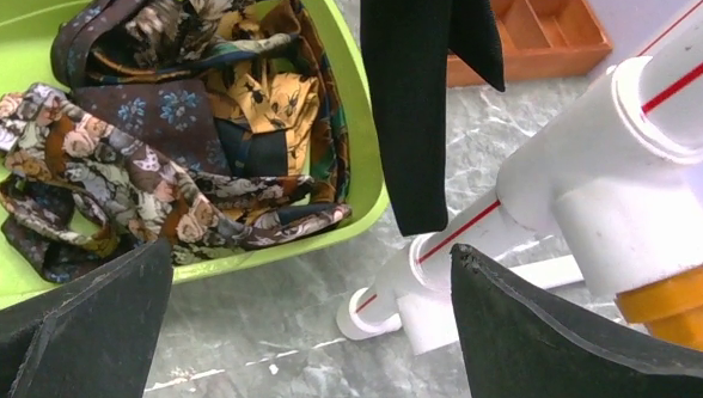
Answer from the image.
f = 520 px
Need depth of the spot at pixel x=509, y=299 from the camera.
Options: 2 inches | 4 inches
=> 4 inches
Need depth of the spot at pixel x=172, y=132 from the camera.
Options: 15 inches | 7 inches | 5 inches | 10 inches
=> 15 inches
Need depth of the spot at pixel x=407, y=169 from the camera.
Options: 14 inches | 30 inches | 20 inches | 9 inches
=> 9 inches
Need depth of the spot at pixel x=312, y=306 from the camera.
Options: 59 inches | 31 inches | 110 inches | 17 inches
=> 17 inches
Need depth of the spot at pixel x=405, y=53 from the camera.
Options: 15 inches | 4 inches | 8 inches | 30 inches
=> 8 inches
